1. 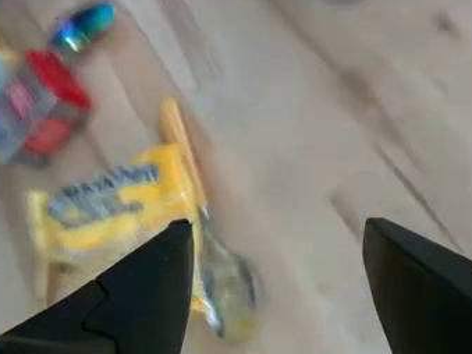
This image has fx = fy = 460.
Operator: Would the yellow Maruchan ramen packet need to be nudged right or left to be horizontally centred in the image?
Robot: right
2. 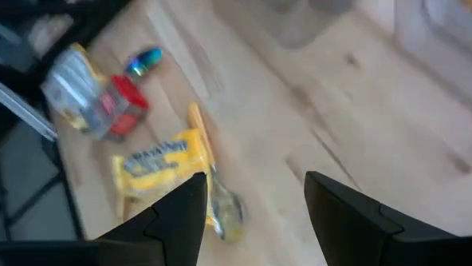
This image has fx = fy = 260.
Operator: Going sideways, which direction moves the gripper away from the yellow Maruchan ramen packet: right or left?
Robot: right
